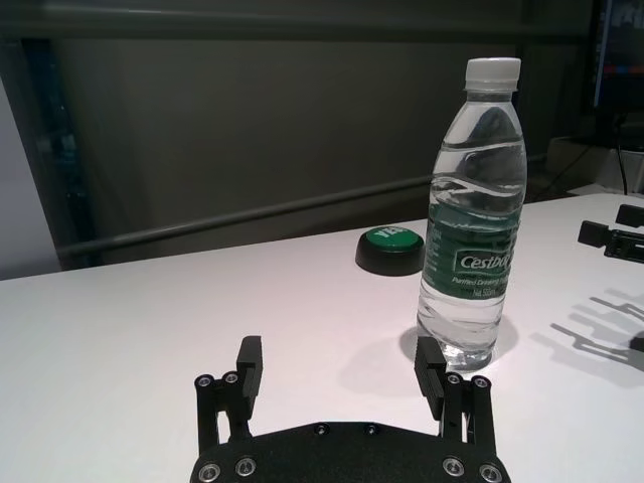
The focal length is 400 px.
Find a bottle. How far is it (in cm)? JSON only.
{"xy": [477, 191], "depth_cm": 26.3}
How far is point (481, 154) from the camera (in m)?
0.254
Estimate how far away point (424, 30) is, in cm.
87.4
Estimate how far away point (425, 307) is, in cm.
32.4
